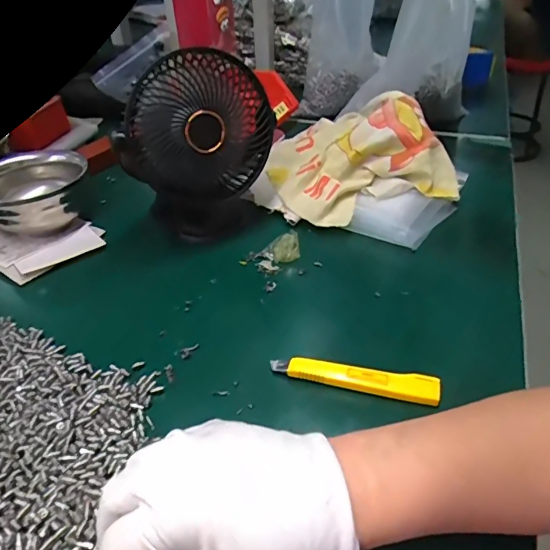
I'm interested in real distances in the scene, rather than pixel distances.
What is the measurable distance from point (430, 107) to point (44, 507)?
0.684 m

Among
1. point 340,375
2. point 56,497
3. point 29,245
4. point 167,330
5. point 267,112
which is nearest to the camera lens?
point 56,497

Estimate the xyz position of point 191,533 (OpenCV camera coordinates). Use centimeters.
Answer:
(-3.3, 10.4, 18.8)

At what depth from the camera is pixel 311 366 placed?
14.32 inches

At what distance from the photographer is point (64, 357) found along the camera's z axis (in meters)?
0.392

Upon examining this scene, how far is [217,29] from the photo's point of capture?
0.571m

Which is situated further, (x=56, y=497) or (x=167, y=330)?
(x=167, y=330)

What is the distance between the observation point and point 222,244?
1.677ft

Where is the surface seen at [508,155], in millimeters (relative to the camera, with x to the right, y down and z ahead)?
(335, -171, 673)

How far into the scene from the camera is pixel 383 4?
4.427 ft

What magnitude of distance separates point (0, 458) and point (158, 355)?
0.130 m

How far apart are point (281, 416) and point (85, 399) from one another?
0.487 feet

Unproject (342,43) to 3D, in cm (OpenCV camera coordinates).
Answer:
(10.4, -35.8, 72.4)

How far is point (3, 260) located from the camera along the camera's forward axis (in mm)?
499

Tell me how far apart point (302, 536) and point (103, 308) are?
31.0 cm

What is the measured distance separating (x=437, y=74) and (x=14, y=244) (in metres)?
0.599

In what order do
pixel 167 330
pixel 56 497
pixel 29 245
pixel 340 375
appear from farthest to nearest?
pixel 29 245, pixel 167 330, pixel 340 375, pixel 56 497

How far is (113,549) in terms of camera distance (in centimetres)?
19.0

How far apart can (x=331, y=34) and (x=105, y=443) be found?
666mm

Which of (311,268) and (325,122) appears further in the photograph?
(325,122)

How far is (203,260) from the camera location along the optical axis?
49.0cm

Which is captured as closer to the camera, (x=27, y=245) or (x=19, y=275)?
(x=19, y=275)

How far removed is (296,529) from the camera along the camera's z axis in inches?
7.67
